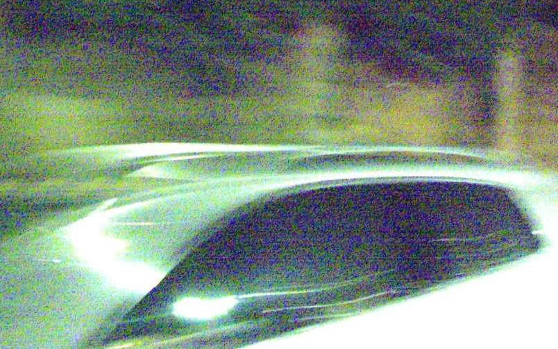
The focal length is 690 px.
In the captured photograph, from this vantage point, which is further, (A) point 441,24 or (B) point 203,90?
(A) point 441,24

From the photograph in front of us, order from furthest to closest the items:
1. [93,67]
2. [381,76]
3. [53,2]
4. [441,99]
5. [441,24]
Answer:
[441,99], [381,76], [441,24], [93,67], [53,2]

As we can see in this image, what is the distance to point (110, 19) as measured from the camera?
595 cm

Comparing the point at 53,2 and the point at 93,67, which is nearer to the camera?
the point at 53,2

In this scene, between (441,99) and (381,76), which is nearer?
(381,76)

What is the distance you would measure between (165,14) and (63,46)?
2.99 ft

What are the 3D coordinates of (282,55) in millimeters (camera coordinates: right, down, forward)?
(40, -1201, 7154)

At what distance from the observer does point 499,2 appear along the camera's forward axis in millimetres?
8053

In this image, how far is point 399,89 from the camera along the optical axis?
822 cm

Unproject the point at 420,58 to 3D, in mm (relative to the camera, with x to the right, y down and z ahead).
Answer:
(1676, -1315, 7987)

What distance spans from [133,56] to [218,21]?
0.86m

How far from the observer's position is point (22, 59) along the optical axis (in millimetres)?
5601

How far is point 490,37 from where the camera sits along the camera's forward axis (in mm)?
8204

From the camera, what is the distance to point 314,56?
7432 mm

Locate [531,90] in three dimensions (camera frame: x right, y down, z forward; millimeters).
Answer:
(3756, -1204, 10009)

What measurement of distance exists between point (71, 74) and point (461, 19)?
4.71 meters

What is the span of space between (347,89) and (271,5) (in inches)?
58.8

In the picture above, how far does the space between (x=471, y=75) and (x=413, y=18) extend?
192 centimetres

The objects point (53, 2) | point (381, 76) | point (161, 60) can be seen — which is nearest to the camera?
point (53, 2)

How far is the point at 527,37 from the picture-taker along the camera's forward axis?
10.2 m

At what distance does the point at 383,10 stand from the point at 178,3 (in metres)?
2.44

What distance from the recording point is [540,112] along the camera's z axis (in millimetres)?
10139

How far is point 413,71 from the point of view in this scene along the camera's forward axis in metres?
8.41
